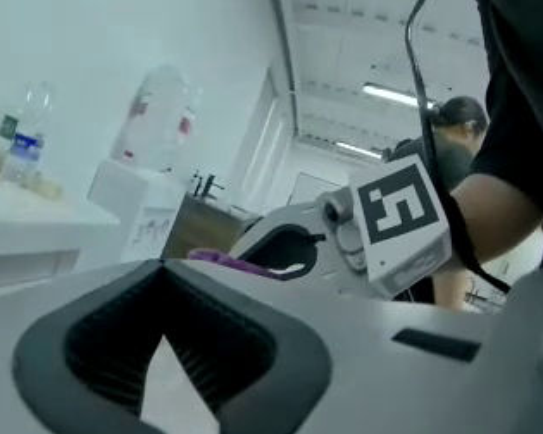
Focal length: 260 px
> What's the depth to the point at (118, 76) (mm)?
The camera is 775 mm from the point at (118, 76).
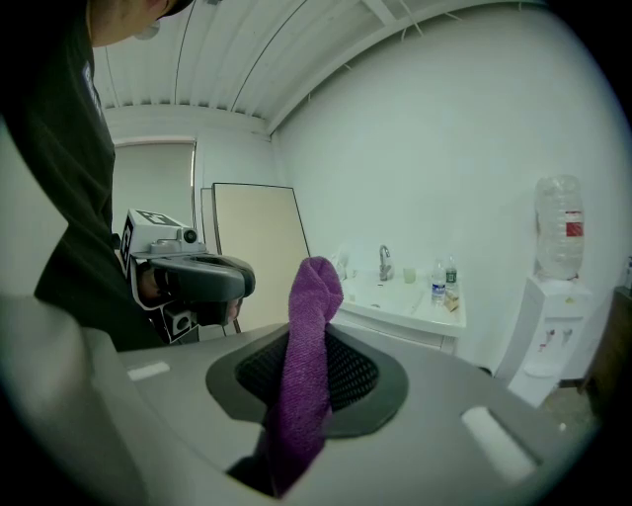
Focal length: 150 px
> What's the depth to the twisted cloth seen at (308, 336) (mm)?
The camera is 88 mm from the twisted cloth seen at (308, 336).
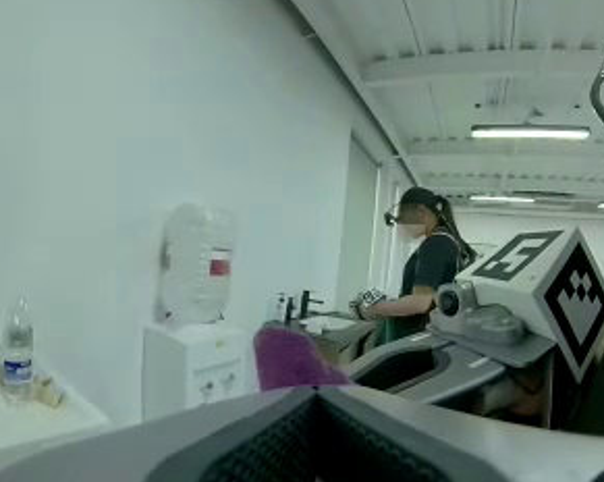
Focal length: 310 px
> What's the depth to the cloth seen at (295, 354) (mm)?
The camera is 148 mm from the cloth seen at (295, 354).
